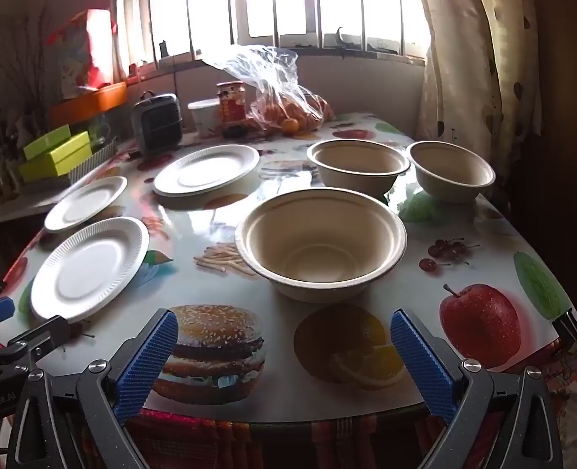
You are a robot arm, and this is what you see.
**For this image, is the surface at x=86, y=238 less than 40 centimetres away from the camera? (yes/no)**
Yes

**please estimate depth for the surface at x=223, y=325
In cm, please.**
Approximately 18.0 centimetres.

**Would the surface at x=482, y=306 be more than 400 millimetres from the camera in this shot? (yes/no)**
No

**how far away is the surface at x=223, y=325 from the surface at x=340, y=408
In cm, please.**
My estimate is 10.3 centimetres.

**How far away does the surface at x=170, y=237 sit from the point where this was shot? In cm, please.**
Close to 26.9 centimetres.

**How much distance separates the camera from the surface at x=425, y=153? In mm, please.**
That's 333 millimetres.

